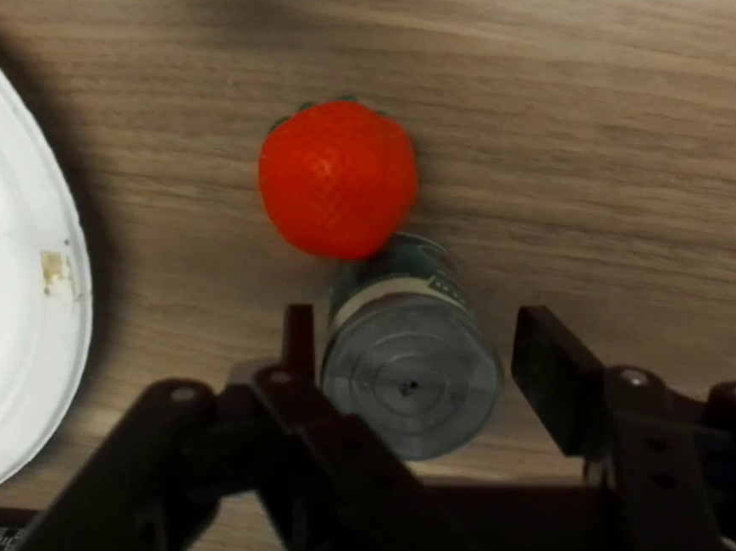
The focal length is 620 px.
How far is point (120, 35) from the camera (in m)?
0.195
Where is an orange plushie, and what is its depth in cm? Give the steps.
Pixel: (337, 153)
Edges: (258, 179), (416, 179)
Size in the image = 416 − 258 = 158 px
Real size ≈ 4.4 cm
Depth = focal length × real size ÷ size in the image = 620 × 4.4 ÷ 158 = 17.3 cm
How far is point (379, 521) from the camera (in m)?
0.078
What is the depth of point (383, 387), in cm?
15.5
